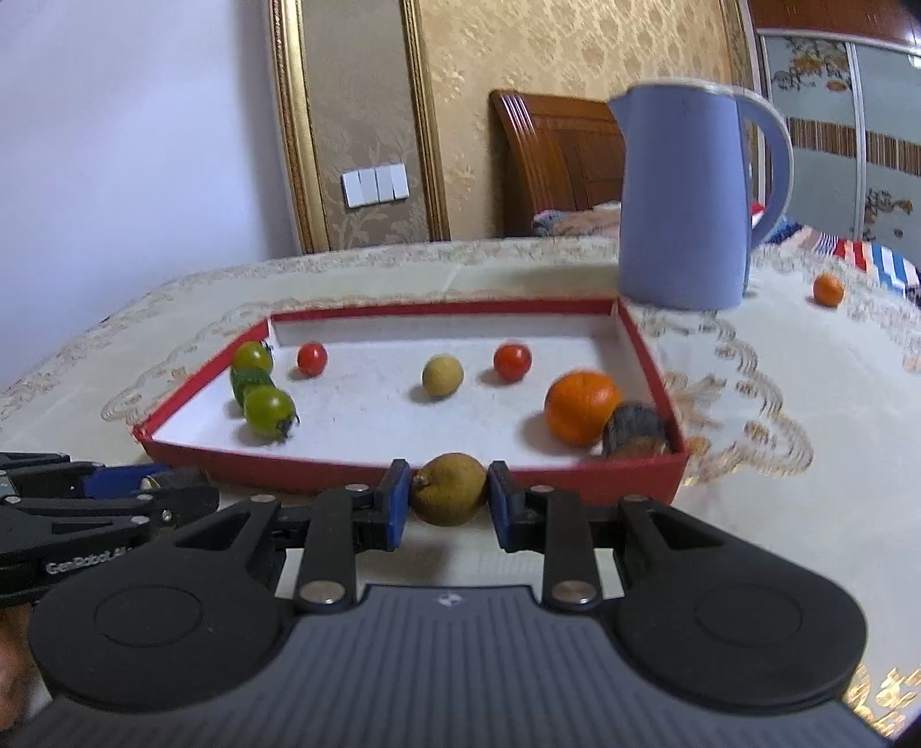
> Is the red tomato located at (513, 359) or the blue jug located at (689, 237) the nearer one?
red tomato
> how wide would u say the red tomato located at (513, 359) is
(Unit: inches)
1.0
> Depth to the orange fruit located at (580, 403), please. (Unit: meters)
0.217
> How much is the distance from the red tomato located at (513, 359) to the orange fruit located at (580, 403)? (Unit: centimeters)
7.5
